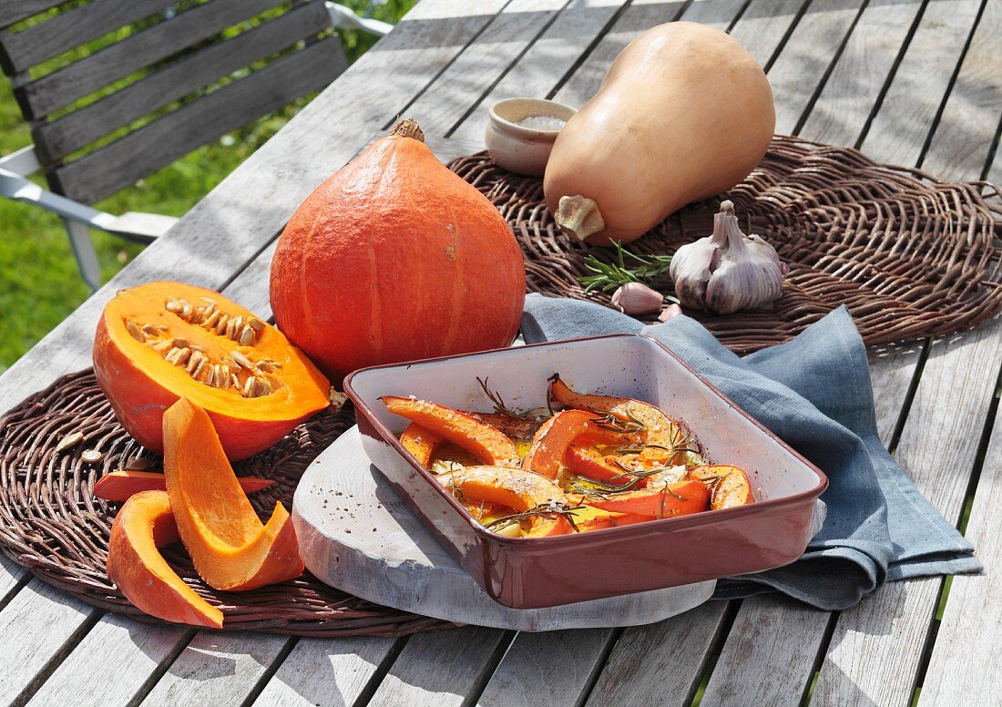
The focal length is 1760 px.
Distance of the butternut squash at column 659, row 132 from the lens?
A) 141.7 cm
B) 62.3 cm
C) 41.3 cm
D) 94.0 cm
A
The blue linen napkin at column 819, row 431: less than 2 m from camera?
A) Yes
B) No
A
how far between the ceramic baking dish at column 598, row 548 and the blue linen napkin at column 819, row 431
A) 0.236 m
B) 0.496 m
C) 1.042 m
A
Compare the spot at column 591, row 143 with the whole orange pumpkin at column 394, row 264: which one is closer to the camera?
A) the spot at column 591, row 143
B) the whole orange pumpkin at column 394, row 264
B
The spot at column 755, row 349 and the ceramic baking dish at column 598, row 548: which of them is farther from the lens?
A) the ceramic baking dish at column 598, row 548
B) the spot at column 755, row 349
B
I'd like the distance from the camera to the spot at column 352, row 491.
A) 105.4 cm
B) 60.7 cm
A
